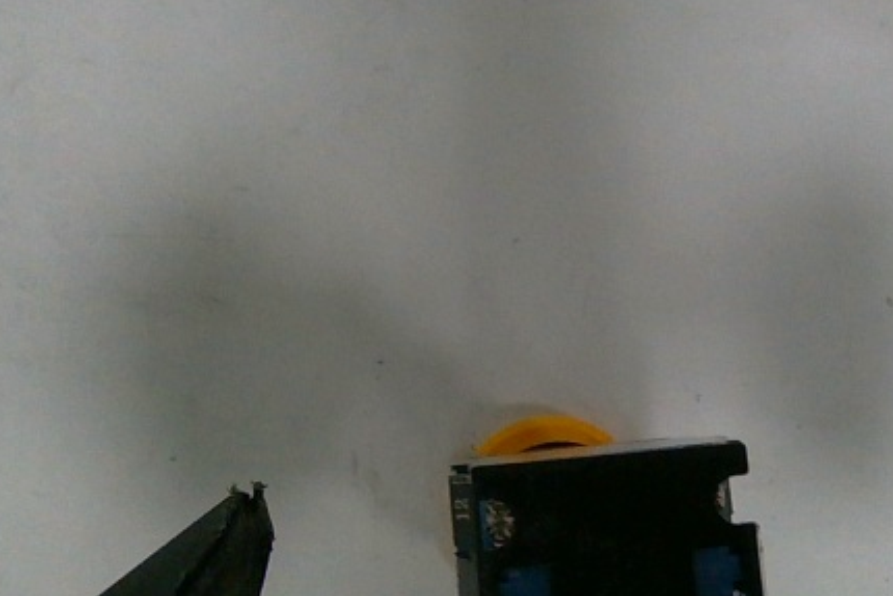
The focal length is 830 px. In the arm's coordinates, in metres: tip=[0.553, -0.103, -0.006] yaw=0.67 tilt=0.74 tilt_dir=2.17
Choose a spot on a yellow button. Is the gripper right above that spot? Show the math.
Yellow button: pixel (545, 432)
Spot straight below the gripper: (584, 499)
Error right in the picture ≈ 0.001 m
Error up in the picture ≈ 0.013 m
Picture right, in the arm's axes = (cos(yaw), sin(yaw)) = (cos(0.67), sin(0.67)) = (0.784, 0.621)
Picture up, in the arm's axes = (-sin(yaw), cos(yaw)) = (-0.621, 0.784)
Move = error right × picture right + error up × picture up = 0.001 × (0.784, 0.621) + 0.013 × (-0.621, 0.784) = (-0.007, 0.011) m
Goal = tip + move = (0.553, -0.103) + (-0.007, 0.011) = (0.546, -0.092) m
Distance to move = √((-0.007)² + 0.011²) = 0.013 m
Lined up (within 0.02 m)? 0.013 < 0.02, so yes
